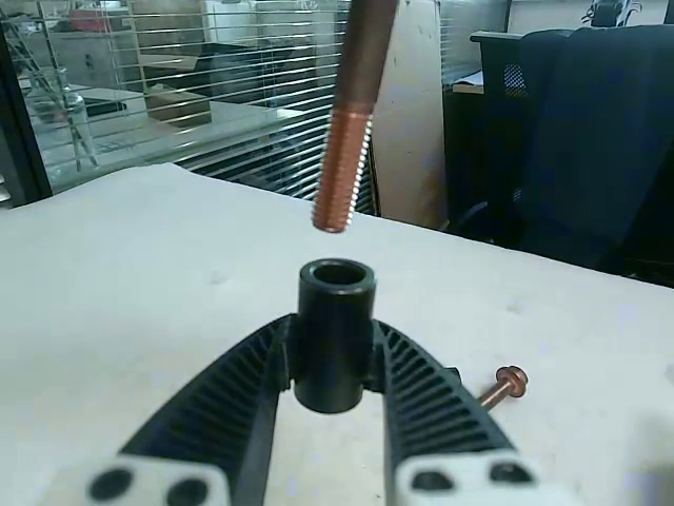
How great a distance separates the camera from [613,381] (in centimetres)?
32.6

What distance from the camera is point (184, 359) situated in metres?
0.357

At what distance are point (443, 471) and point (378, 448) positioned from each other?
21.9cm

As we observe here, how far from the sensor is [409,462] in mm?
79

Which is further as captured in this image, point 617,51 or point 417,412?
point 617,51

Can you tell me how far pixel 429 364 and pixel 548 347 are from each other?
285mm

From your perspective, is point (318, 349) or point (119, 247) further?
point (119, 247)

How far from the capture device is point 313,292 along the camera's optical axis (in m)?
0.119

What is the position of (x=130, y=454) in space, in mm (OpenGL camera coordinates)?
(-37, -34, -81)

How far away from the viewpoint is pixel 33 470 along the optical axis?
27.2 centimetres

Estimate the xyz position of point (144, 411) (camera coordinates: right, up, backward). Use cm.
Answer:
(-13.2, -10.3, -31.2)

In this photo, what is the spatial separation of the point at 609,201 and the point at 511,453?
658mm

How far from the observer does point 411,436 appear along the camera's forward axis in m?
0.087

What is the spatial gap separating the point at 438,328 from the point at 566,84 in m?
0.421

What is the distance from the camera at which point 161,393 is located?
1.072ft

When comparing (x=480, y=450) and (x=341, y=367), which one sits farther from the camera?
(x=341, y=367)

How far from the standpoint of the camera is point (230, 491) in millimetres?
75
